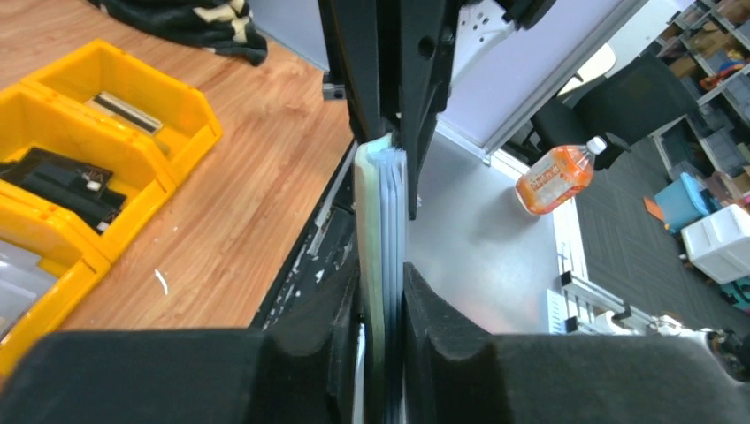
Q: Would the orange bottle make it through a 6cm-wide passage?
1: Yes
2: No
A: 2
